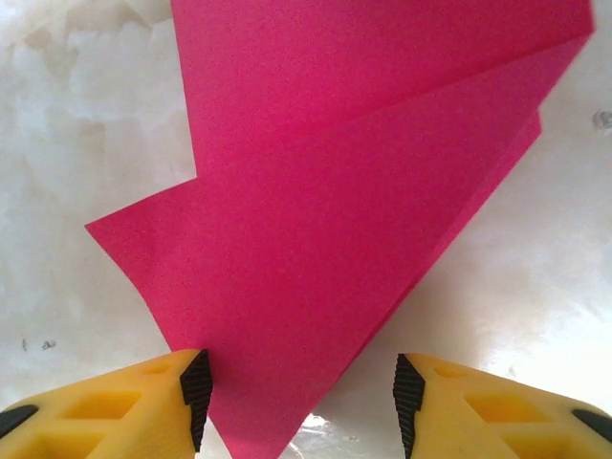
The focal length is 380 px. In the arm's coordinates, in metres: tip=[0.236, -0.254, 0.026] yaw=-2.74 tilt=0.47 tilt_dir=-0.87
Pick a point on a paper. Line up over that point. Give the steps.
Paper: pixel (273, 262)
Where the gripper would land: (309, 353)
Gap right in the image ≈ -0.011 m
Gap up in the image ≈ 0.026 m
Image right, in the arm's axes = (cos(yaw), sin(yaw)) = (cos(-2.74), sin(-2.74)) = (-0.920, -0.391)
Image up, in the arm's axes = (-sin(yaw), cos(yaw)) = (0.391, -0.920)
Move = gap right × image right + gap up × image up = -0.011 × (-0.920, -0.391) + 0.026 × (0.391, -0.920) = (0.020, -0.020) m
Target = tip + move = (0.236, -0.254) + (0.020, -0.020) = (0.256, -0.274) m
Length of the move = √(0.020² + (-0.020)²) = 0.028 m
Already lined up (within 0.02 m)? 0.028 ≥ 0.02, so no
